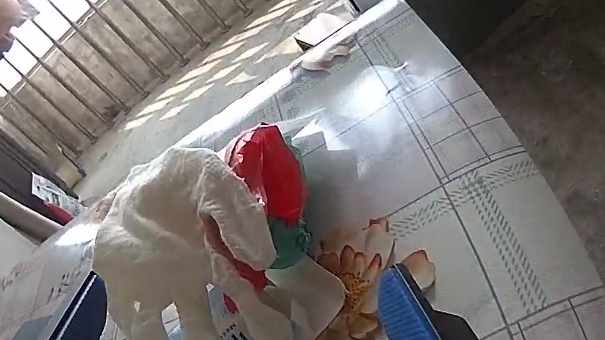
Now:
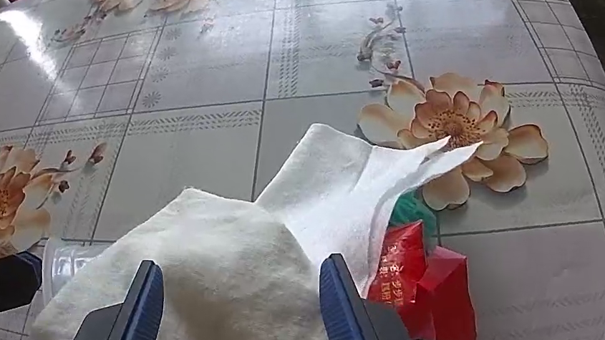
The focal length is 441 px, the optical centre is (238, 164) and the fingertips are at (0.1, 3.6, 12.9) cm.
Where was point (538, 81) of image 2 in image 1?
[424, 193]
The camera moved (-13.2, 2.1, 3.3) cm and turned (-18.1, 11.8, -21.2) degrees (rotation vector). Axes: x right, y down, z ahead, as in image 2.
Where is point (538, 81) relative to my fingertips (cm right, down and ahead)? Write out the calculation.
Same point in image 1: (424, 193)
Lens distortion: too large to triangulate
Depth: about 23.2 cm
Right of the camera: about 19.3 cm
Down from the camera: about -5.3 cm
From the fingertips = (right, down, depth) - fingertips = (19.3, -5.3, 23.2) - (0.1, 3.6, 12.9) = (19.2, -8.9, 10.3) cm
Between the fingers? no
